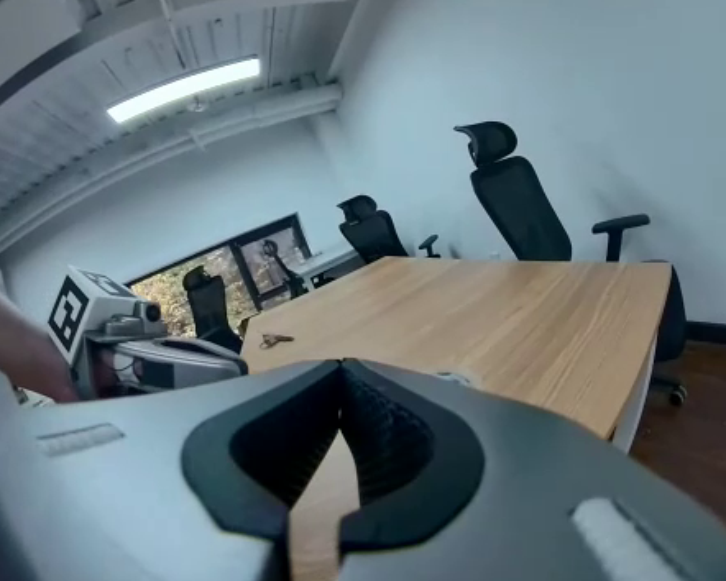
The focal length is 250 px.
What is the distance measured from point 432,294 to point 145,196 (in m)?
3.248

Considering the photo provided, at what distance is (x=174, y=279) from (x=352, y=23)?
3.251 metres

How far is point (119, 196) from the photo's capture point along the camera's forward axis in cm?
199.9

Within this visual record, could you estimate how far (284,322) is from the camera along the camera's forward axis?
2.967 feet

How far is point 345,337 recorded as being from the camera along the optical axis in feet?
2.079

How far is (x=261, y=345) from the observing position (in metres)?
0.757

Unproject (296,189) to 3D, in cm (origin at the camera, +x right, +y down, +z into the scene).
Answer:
(-80.3, -120.7, 275.8)

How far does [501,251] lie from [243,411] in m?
1.772

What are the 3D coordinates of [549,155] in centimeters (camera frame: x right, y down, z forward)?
(93.4, -61.2, 95.4)

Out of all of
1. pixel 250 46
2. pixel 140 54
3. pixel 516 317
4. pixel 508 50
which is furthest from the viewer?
pixel 250 46

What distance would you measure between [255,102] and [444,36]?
1.842 metres

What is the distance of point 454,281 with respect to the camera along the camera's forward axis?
0.692 m

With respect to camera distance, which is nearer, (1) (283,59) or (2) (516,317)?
(2) (516,317)

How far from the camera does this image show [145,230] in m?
2.222

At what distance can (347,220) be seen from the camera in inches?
68.57

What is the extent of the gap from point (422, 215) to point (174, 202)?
2730 mm

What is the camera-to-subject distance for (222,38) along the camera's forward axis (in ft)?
3.982

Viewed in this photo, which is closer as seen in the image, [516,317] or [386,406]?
[386,406]

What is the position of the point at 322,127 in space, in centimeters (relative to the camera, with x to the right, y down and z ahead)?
(-44.8, -186.9, 243.8)

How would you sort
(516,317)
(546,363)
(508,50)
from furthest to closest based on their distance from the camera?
1. (508,50)
2. (516,317)
3. (546,363)

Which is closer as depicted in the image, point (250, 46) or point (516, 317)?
point (516, 317)

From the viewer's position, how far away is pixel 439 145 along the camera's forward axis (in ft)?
4.914

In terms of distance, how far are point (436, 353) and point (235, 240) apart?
2951 mm
